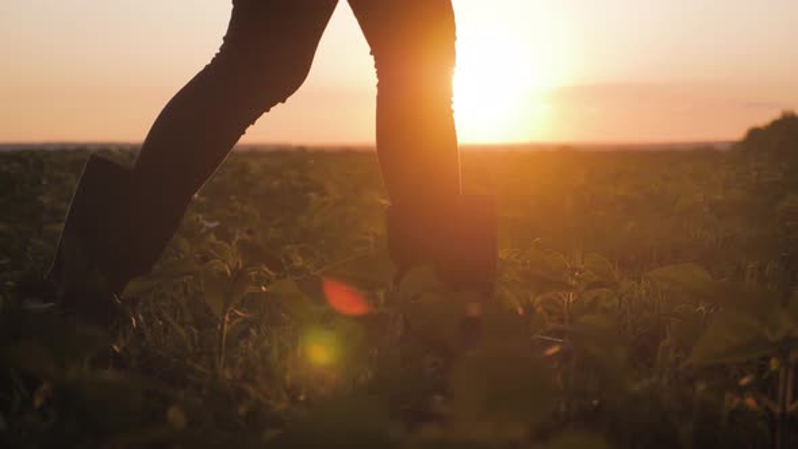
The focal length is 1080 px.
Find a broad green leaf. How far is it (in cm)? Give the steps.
Pixel: (501, 387)
Edges: (452, 387), (552, 388)
Span in pixels = sqrt((552 - 452)^2 + (388 - 387)^2) = 100 px
True span: about 9.8 cm
Depth = focal length * true span / span in pixels = 1080 * 9.8 / 100 = 105.8 cm
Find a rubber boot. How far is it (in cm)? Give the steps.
Pixel: (96, 244)
Edges: (85, 318), (107, 160)
Span in pixels = sqrt((107 - 85)^2 + (318 - 160)^2) = 160 px
True span: about 25.3 cm
Depth = focal length * true span / span in pixels = 1080 * 25.3 / 160 = 170.8 cm
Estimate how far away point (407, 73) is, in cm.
174.9
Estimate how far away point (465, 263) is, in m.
1.75
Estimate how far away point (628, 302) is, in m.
1.83
